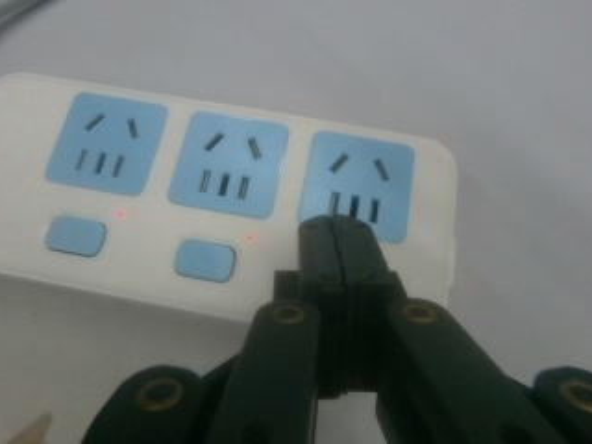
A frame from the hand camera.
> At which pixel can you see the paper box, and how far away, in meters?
I don't see the paper box anywhere in the frame.
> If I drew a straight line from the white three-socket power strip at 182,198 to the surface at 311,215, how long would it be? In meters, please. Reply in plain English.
Around 0.042 m.
